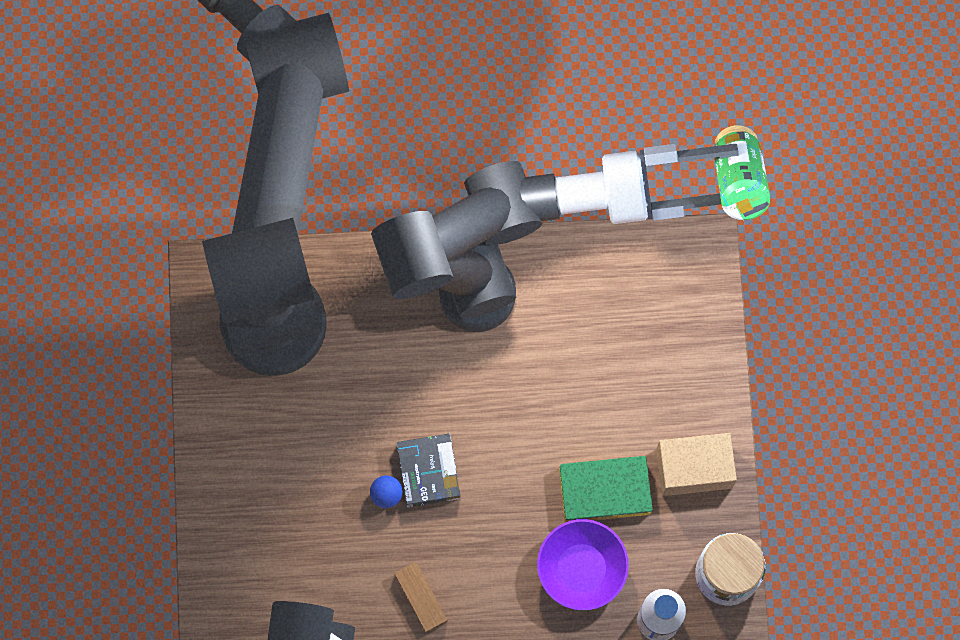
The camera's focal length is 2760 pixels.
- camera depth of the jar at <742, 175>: 11.4 feet
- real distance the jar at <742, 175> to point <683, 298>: 0.9 feet
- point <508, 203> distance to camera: 11.5 feet
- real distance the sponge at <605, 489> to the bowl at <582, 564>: 0.3 feet
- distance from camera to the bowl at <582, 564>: 11.9 feet
